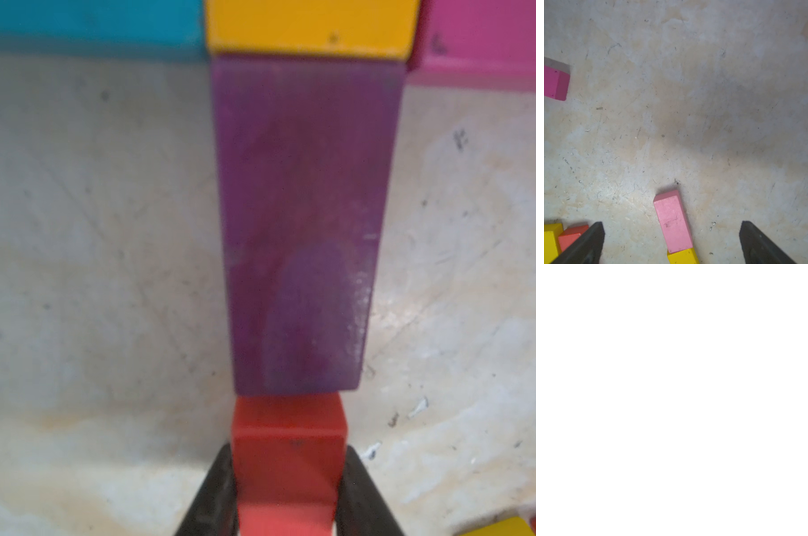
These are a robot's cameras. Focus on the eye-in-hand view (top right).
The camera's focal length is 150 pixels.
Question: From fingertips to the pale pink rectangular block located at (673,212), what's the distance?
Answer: Looks like 0.069 m.

